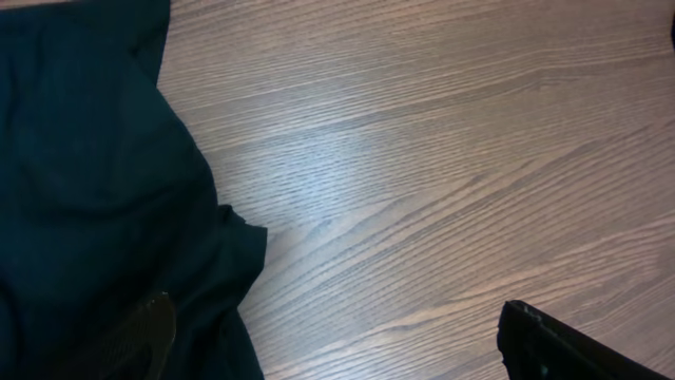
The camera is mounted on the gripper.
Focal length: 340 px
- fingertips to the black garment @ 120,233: 26 centimeters.
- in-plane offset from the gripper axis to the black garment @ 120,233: Left 18 centimeters and down 8 centimeters.
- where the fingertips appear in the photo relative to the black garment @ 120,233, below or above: Below.
